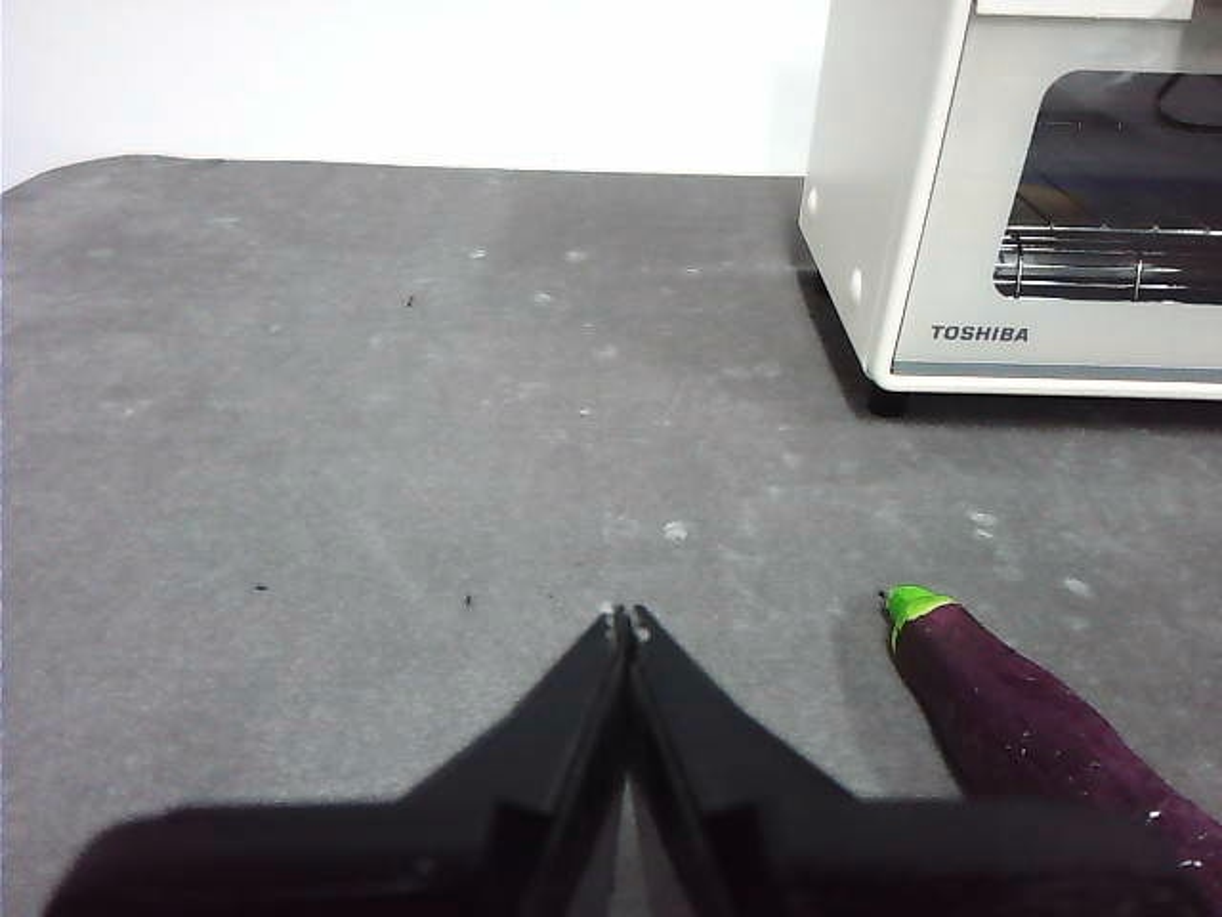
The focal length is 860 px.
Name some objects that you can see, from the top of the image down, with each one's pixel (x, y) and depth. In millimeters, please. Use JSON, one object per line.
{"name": "white toaster oven", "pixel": [999, 195], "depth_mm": 333}
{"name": "purple eggplant", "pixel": [1005, 725], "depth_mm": 234}

